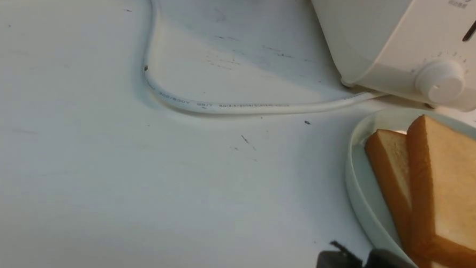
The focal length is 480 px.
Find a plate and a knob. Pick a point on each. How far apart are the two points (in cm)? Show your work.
Plate: pixel (393, 119), depth ≈ 34.4 cm
Knob: pixel (438, 82), depth ≈ 35.2 cm
Offset across the image ≈ 4.6 cm
Depth offset = 35.2 − 34.4 = 0.8 cm
Distance = √(offset across the image² + depth offset²) = √(4.6² + 0.8²) = 4.7 cm
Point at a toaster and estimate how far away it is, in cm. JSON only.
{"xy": [413, 16], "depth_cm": 33.2}
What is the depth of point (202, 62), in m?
0.357
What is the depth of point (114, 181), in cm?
25.0
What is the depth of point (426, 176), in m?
0.274
